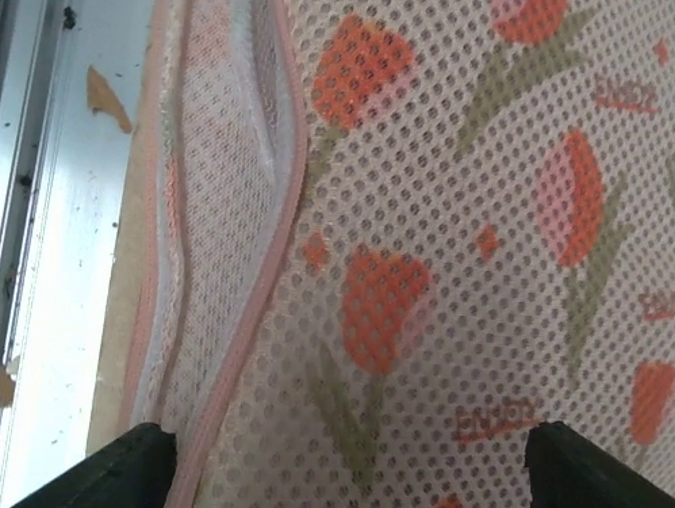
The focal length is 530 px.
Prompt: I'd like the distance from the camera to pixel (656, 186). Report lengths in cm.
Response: ~12.6 centimetres.

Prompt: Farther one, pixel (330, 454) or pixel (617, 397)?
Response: Pixel (617, 397).

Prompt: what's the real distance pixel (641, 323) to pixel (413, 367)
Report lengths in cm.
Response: ~6.2 centimetres.

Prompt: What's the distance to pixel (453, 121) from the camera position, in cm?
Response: ~10.5 centimetres.

